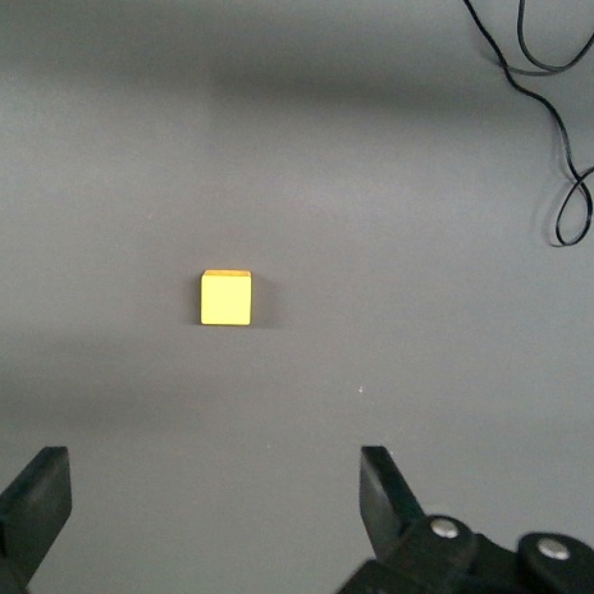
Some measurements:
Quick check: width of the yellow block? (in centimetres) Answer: 4.9 cm
